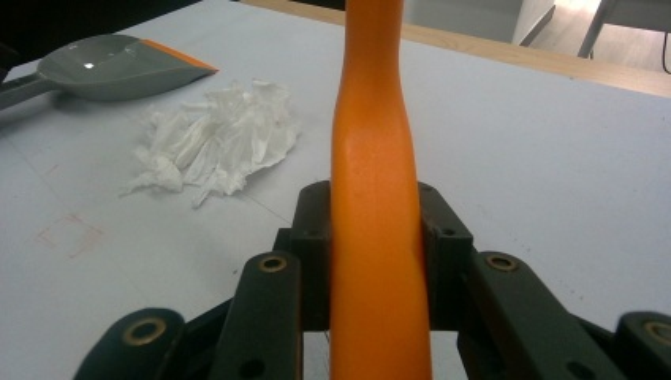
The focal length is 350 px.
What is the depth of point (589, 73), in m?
0.379
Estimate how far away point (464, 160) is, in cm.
26.9
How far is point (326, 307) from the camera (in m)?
0.079
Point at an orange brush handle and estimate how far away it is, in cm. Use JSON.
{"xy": [380, 350], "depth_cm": 7.0}
